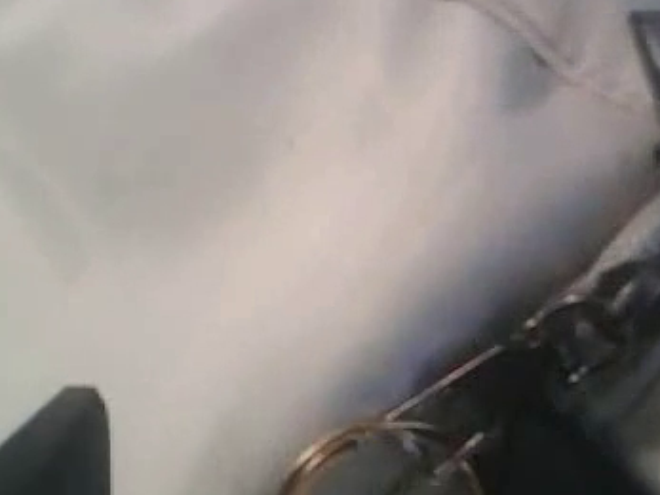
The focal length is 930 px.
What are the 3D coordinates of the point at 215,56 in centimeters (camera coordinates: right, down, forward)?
(-2.1, -3.5, 17.0)

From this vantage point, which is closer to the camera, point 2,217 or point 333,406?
point 333,406

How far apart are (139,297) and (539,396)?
0.084 meters

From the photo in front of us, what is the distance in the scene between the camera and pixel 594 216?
118 millimetres

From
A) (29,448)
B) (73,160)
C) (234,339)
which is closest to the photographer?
(29,448)

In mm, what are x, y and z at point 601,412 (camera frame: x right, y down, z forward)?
(33, 20, 115)

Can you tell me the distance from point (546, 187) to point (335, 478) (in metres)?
0.046

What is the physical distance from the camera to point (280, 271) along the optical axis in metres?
0.147

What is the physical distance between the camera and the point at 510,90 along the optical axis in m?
0.129

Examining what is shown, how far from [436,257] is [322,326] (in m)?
0.020

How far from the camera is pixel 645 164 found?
116 mm

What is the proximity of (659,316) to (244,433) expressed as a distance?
59 millimetres

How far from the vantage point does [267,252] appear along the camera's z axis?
15.2 cm

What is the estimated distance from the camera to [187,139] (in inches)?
6.74

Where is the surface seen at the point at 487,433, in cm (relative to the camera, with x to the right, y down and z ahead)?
(2.0, 2.3, 11.8)

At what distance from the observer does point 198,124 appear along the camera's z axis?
0.170 metres

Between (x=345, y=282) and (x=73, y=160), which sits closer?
(x=345, y=282)

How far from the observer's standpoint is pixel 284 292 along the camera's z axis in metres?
0.143

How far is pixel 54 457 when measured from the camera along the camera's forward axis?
9.6 centimetres

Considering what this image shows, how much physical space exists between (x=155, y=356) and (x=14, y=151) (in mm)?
65

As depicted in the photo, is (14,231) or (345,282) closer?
(345,282)

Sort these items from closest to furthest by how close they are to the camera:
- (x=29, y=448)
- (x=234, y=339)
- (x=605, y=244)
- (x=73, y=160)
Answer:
(x=29, y=448)
(x=605, y=244)
(x=234, y=339)
(x=73, y=160)
